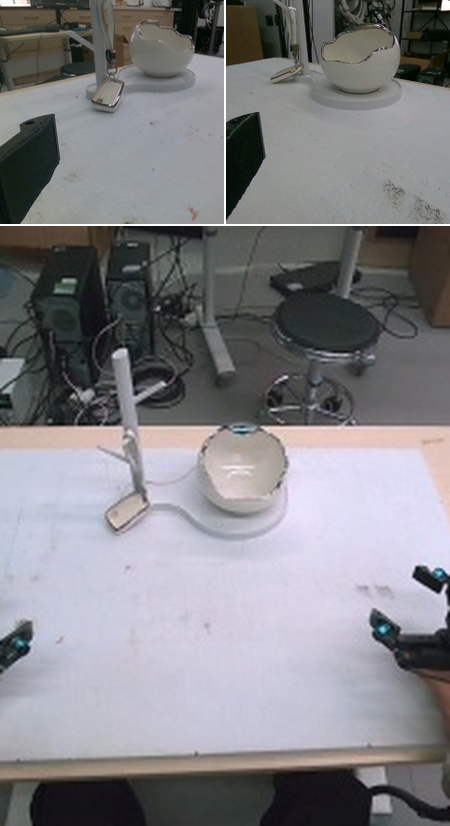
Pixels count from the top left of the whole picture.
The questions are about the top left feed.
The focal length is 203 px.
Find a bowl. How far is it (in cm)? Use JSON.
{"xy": [162, 47], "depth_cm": 36.8}
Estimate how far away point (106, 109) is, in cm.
30.3
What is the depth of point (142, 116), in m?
0.296
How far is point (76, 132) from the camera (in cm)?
25.4
